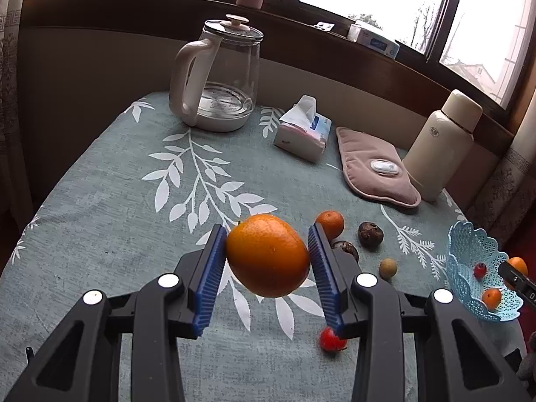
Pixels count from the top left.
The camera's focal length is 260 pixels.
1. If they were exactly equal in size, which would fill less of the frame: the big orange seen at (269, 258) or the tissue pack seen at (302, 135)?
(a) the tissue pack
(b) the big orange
(a)
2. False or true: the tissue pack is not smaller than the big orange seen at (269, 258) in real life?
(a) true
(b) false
(a)
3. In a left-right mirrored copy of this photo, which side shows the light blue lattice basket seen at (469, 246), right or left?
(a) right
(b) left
(b)
